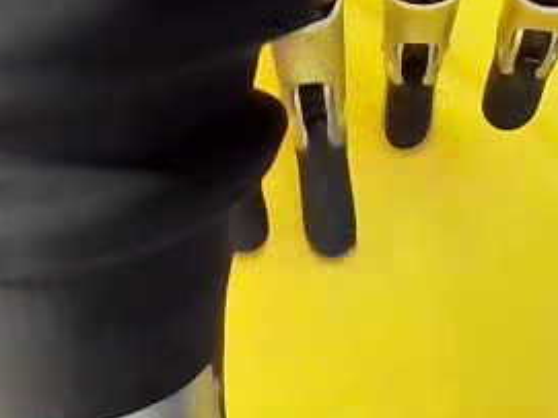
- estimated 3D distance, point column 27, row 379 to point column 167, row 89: 0.03 m.
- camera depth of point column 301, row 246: 0.18 m.
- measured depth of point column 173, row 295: 0.06 m.
